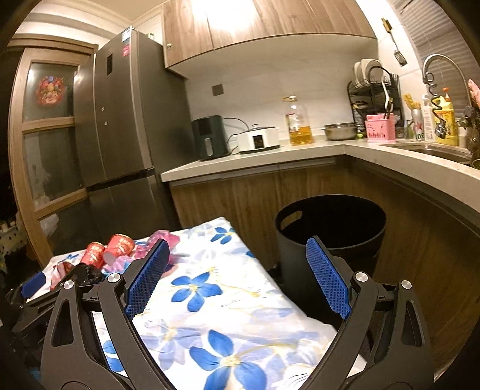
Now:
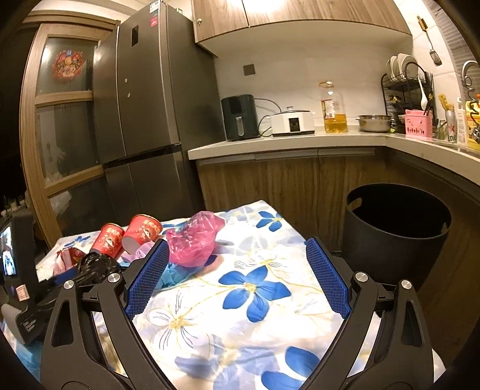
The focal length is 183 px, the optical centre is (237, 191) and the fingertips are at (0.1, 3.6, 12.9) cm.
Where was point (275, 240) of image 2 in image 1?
[222, 251]
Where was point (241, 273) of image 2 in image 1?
[189, 277]
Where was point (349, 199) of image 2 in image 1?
[284, 214]
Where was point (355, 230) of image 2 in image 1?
[279, 245]
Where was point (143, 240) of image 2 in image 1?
[119, 254]
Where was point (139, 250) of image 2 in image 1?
[115, 262]
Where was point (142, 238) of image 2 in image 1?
[118, 253]
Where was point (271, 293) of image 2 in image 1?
[208, 292]
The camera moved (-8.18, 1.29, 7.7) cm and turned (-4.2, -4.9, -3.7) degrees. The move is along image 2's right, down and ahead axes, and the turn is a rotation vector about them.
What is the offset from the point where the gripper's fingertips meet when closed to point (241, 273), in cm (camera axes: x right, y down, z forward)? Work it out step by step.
Match in image 1: (189, 277)
Lens distortion: too large to triangulate
Depth by eye ≈ 26.0 cm
Right of the camera ≈ 0.6 cm
Down from the camera ≈ 12.6 cm
From the fingertips = (right, down, depth) − fingertips = (0.6, 12.6, 26.0) − (0.1, 3.6, 12.9) = (0.5, 9.0, 13.1) cm
Between the fingers? no
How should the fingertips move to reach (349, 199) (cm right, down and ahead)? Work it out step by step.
Match in image 1: (284, 214)
Lens distortion: too large to triangulate
Depth by eye ≈ 29.8 cm
Right of the camera ≈ 21.0 cm
Down from the camera ≈ 1.6 cm
From the fingertips = (right, down, depth) − fingertips = (21.0, 1.6, 29.8) − (0.1, 3.6, 12.9) = (20.9, -2.0, 16.9) cm
Between the fingers? no
